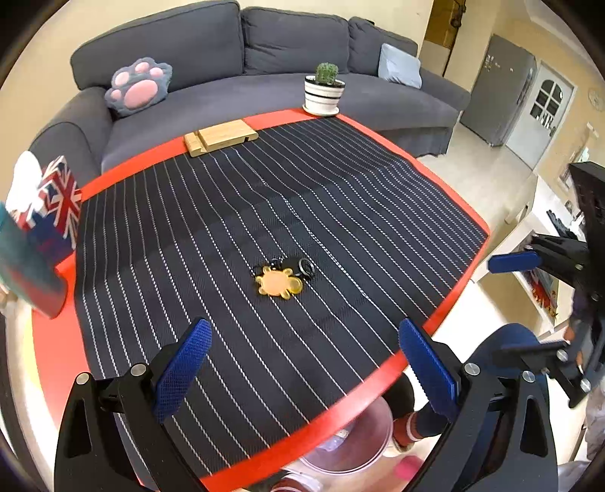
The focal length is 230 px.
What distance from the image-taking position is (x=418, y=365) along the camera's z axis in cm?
8.5

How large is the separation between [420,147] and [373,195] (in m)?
1.32

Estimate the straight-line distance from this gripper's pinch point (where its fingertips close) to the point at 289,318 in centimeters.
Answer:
8.6

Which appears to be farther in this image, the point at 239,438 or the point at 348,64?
the point at 348,64

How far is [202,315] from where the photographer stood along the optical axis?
0.661 ft

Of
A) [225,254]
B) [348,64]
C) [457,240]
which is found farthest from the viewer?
[348,64]

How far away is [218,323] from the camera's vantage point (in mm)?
200

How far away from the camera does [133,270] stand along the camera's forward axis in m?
0.21

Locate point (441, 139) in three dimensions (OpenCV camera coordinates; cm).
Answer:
(101.2, -86.4, 134.6)

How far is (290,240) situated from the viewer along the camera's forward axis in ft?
0.86

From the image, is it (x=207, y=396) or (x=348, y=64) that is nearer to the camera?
(x=207, y=396)

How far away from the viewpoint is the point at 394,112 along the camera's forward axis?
0.89 meters

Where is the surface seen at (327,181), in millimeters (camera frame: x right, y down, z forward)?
(33, -110, 329)

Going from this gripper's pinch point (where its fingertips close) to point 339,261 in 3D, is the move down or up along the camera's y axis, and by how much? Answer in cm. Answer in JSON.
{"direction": "up", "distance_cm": 2.9}

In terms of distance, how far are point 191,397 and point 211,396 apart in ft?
0.06

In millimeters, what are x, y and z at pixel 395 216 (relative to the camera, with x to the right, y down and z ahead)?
(128, -56, 307)

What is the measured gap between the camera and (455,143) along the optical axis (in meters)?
1.80

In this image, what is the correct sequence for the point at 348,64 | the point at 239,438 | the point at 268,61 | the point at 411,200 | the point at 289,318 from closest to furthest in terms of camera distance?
the point at 239,438 < the point at 289,318 < the point at 411,200 < the point at 268,61 < the point at 348,64

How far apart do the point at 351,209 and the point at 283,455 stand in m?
0.29

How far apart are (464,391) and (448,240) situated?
29.7 centimetres

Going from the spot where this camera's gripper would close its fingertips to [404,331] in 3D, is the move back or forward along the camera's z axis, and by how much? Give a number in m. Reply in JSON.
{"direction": "back", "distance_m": 0.027}

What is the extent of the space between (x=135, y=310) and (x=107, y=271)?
0.07 metres

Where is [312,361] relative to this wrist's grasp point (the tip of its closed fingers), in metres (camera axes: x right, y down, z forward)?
(0.006, 0.058, 0.060)

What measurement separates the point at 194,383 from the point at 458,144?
2669 mm

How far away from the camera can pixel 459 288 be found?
0.25 metres

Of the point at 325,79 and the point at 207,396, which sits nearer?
the point at 207,396

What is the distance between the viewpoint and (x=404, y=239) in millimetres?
287
